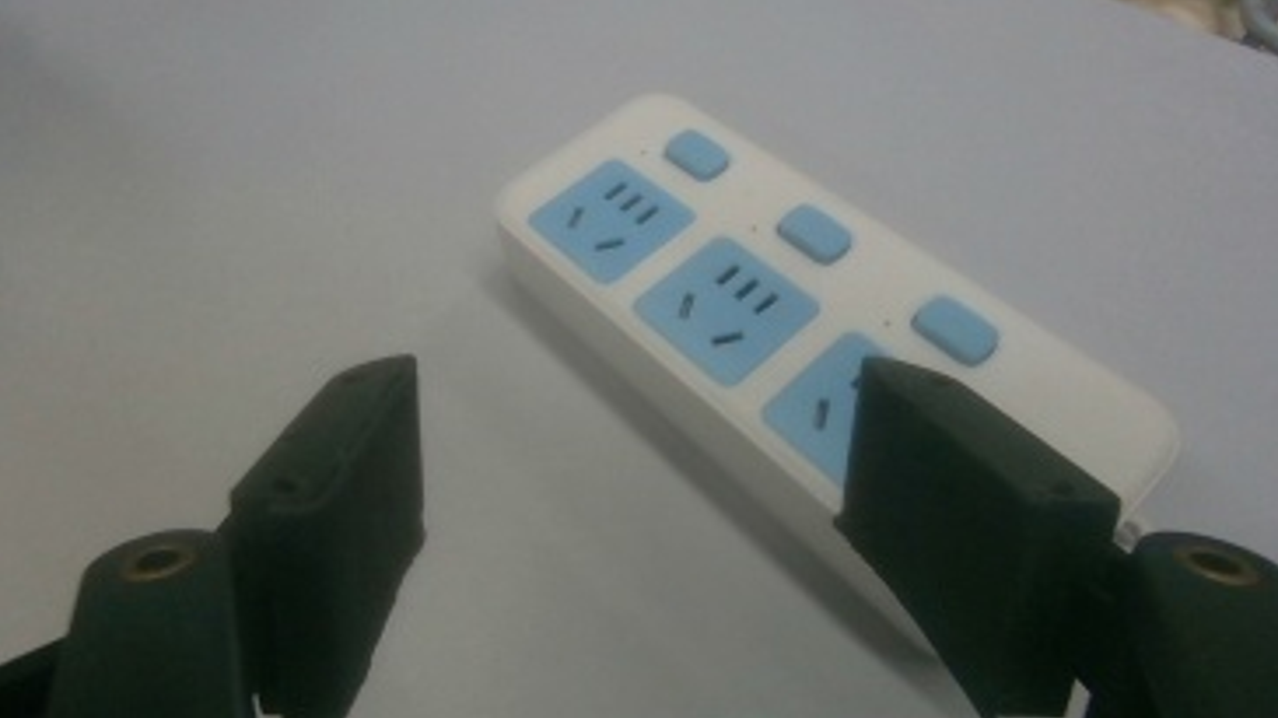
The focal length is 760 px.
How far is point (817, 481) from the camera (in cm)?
16.3
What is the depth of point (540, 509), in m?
0.194
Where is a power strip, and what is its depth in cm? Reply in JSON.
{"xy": [709, 264], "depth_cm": 19.5}
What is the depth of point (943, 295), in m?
0.182
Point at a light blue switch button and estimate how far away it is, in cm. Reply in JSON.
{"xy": [950, 323], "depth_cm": 17.7}
